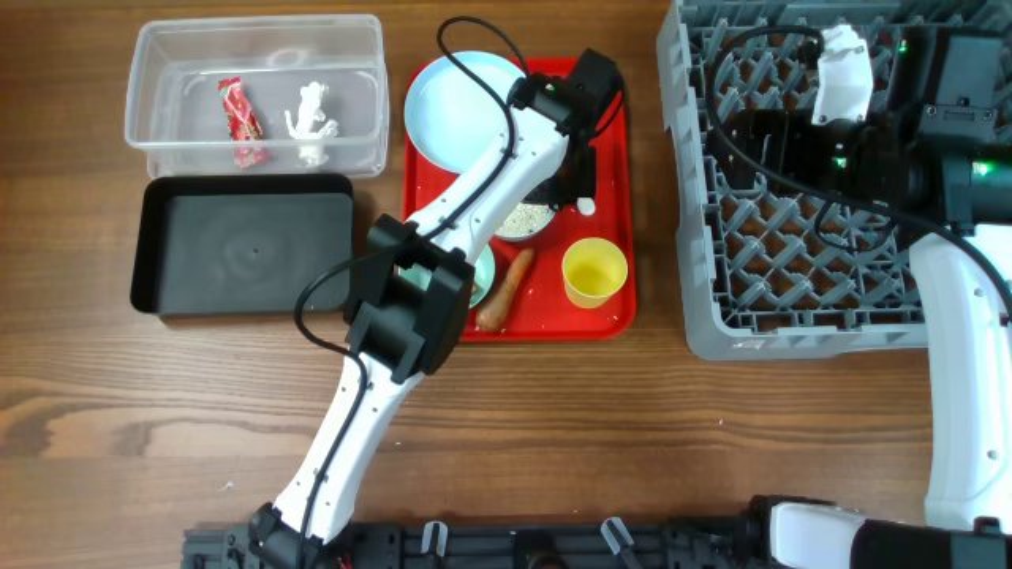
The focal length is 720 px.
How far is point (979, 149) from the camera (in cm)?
44.4
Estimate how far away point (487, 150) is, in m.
0.632
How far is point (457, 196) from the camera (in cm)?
60.0
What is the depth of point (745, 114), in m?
0.590
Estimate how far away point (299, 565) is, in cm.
67.7
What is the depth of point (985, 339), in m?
0.412
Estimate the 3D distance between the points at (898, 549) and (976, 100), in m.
0.294
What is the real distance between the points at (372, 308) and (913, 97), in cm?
43.5
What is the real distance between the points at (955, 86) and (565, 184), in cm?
41.6
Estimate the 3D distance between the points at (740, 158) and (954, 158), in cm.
18.1
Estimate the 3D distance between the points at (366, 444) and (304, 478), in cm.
7.0
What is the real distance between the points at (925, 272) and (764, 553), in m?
0.359
